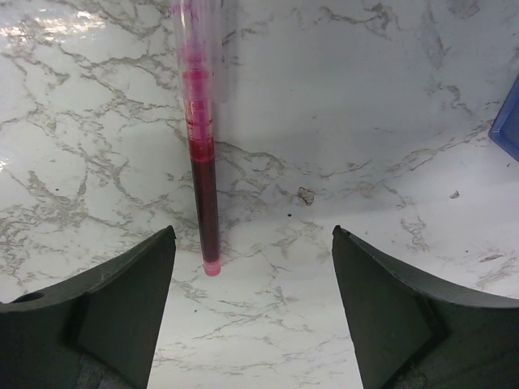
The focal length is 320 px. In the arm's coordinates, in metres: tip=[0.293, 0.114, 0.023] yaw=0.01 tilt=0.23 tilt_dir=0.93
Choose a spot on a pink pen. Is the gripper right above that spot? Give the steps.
Pink pen: pixel (195, 16)
Spot straight below the gripper: (250, 218)
Offset right in the picture ≈ -0.016 m
Offset up in the picture ≈ 0.091 m
Picture right, in the arm's axes = (cos(yaw), sin(yaw)) = (cos(0.01), sin(0.01)) = (1.000, 0.010)
Picture up, in the arm's axes = (-sin(yaw), cos(yaw)) = (-0.010, 1.000)
Move = offset right · picture right + offset up · picture up = -0.016 · (1.000, 0.010) + 0.091 · (-0.010, 1.000) = (-0.017, 0.091) m
New position = tip + move = (0.293, 0.114) + (-0.017, 0.091) = (0.276, 0.205) m
Distance to move = √((-0.017)² + 0.091²) = 0.093 m
Lined up (within 0.02 m)? 0.093 ≥ 0.02, so no
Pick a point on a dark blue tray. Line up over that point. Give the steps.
Dark blue tray: pixel (503, 133)
Spot straight below the gripper: (250, 218)
Offset right in the picture ≈ 0.110 m
Offset up in the picture ≈ 0.045 m
Picture right, in the arm's axes = (cos(yaw), sin(yaw)) = (cos(0.01), sin(0.01)) = (1.000, 0.010)
Picture up, in the arm's axes = (-sin(yaw), cos(yaw)) = (-0.010, 1.000)
Move = offset right · picture right + offset up · picture up = 0.110 · (1.000, 0.010) + 0.045 · (-0.010, 1.000) = (0.110, 0.046) m
New position = tip + move = (0.293, 0.114) + (0.110, 0.046) = (0.403, 0.160) m
Distance to move = √(0.110² + 0.046²) = 0.119 m
Lined up already (within 0.02 m)? 0.119 ≥ 0.02, so no
